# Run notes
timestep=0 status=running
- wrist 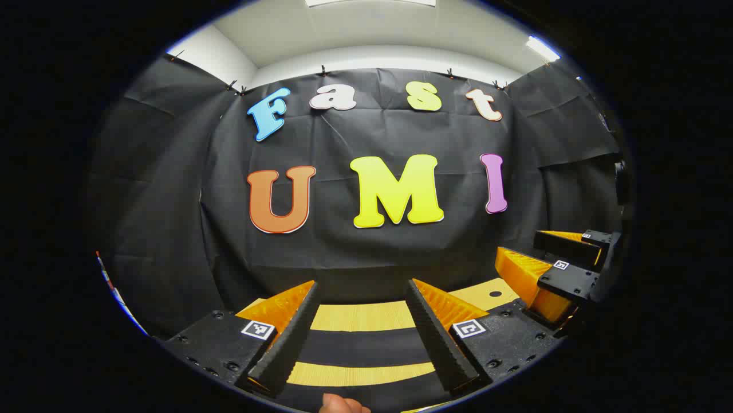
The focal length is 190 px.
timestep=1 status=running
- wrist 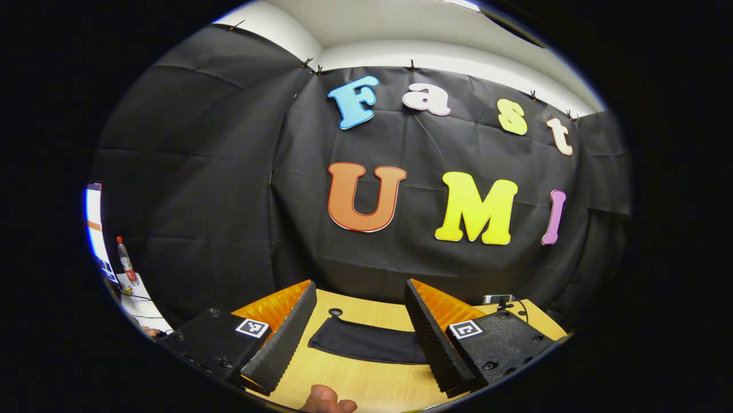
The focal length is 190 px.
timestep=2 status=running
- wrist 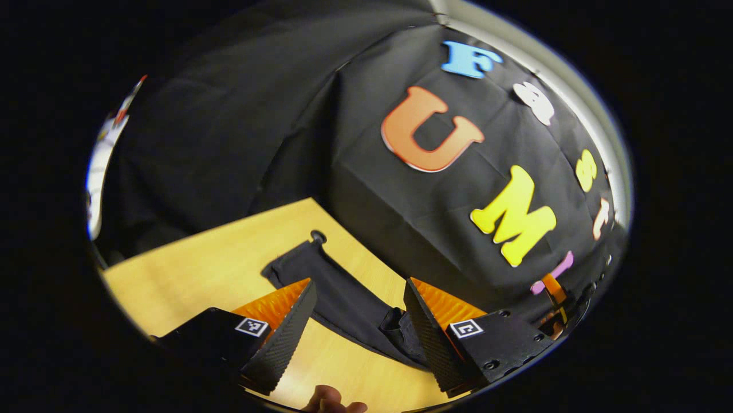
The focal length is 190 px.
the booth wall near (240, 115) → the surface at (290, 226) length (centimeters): 38.3
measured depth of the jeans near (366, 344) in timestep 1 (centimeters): 37.8
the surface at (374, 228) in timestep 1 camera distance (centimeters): 67.2
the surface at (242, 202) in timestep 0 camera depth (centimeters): 68.5
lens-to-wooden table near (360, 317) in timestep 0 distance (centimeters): 48.6
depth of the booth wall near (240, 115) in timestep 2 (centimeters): 35.0
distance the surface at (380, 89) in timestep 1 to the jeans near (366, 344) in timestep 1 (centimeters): 112.0
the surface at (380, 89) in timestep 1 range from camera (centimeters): 69.9
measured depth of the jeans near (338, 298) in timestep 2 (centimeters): 33.5
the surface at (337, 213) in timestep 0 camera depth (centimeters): 65.7
